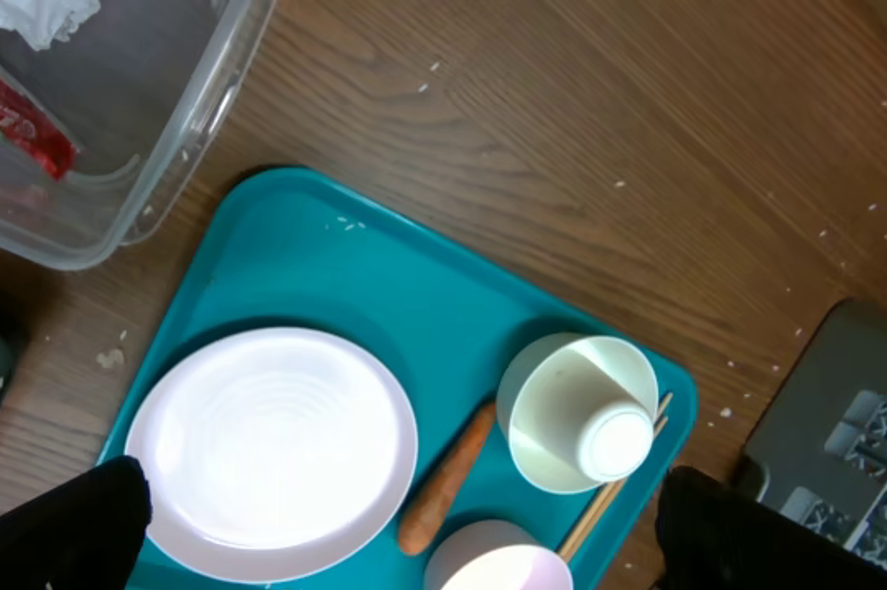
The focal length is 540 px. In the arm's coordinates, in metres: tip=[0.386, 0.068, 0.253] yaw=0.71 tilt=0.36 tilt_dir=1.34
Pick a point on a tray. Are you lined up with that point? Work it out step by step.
Tray: pixel (313, 260)
Where the gripper would land: (285, 252)
Offset right in the image ≈ 0.017 m
Offset up in the image ≈ -0.007 m
Image right, in the arm's axes = (cos(yaw), sin(yaw)) = (cos(0.71), sin(0.71)) = (0.758, 0.652)
Image up, in the arm's axes = (-sin(yaw), cos(yaw)) = (-0.652, 0.758)
Move = offset right × image right + offset up × image up = 0.017 × (0.758, 0.652) + (-0.007) × (-0.652, 0.758) = (0.017, 0.006) m
New position = tip + move = (0.386, 0.068) + (0.017, 0.006) = (0.403, 0.074) m
Distance to move = √(0.017² + 0.006²) = 0.018 m
Lined up (within 0.02 m)? 0.018 < 0.02, so yes
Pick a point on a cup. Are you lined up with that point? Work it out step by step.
Cup: pixel (576, 387)
Where the gripper would land: (285, 252)
Offset right in the image ≈ 0.178 m
Offset up in the image ≈ -0.087 m
Image right, in the arm's axes = (cos(yaw), sin(yaw)) = (cos(0.71), sin(0.71)) = (0.758, 0.652)
Image up, in the arm's axes = (-sin(yaw), cos(yaw)) = (-0.652, 0.758)
Move = offset right × image right + offset up × image up = 0.178 × (0.758, 0.652) + (-0.087) × (-0.652, 0.758) = (0.192, 0.050) m
New position = tip + move = (0.386, 0.068) + (0.192, 0.050) = (0.578, 0.118) m
Distance to move = √(0.192² + 0.050²) = 0.198 m
Lined up (within 0.02 m)? 0.198 ≥ 0.02, so no
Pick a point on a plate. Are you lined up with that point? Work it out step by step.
Plate: pixel (273, 441)
Where the gripper would land: (285, 252)
Offset right in the image ≈ -0.014 m
Offset up in the image ≈ -0.129 m
Image right, in the arm's axes = (cos(yaw), sin(yaw)) = (cos(0.71), sin(0.71)) = (0.758, 0.652)
Image up, in the arm's axes = (-sin(yaw), cos(yaw)) = (-0.652, 0.758)
Move = offset right × image right + offset up × image up = -0.014 × (0.758, 0.652) + (-0.129) × (-0.652, 0.758) = (0.073, -0.107) m
New position = tip + move = (0.386, 0.068) + (0.073, -0.107) = (0.459, -0.039) m
Distance to move = √(0.073² + (-0.107)²) = 0.130 m
Lined up (within 0.02 m)? 0.130 ≥ 0.02, so no
